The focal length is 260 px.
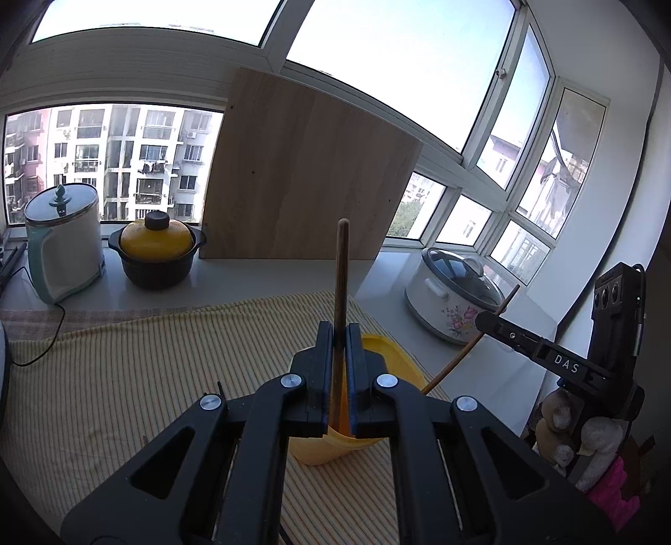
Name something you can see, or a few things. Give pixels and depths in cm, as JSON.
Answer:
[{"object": "leaning wooden board", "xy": [306, 175], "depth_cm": 55.2}, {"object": "yellow bin", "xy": [394, 361], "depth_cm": 29.7}]

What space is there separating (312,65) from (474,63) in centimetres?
71.8

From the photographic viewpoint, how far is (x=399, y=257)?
94.8 centimetres

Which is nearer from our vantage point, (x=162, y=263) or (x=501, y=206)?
(x=162, y=263)

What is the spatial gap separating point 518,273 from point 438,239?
0.74 meters

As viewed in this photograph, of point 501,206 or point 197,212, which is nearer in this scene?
point 197,212

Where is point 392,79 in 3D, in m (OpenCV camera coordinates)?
(0.164, -0.545, 0.605)

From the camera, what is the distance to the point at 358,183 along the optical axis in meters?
0.64

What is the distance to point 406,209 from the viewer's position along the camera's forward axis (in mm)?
984

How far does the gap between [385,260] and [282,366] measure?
590mm

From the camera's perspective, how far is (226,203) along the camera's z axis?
0.49 metres

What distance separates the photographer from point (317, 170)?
21.99 inches

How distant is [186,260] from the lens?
406 millimetres

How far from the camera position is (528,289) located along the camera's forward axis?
1319 mm

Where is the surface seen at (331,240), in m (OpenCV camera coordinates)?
(-0.012, -0.067, 0.699)

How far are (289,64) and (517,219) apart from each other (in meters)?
1.61

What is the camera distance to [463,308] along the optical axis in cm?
52.0
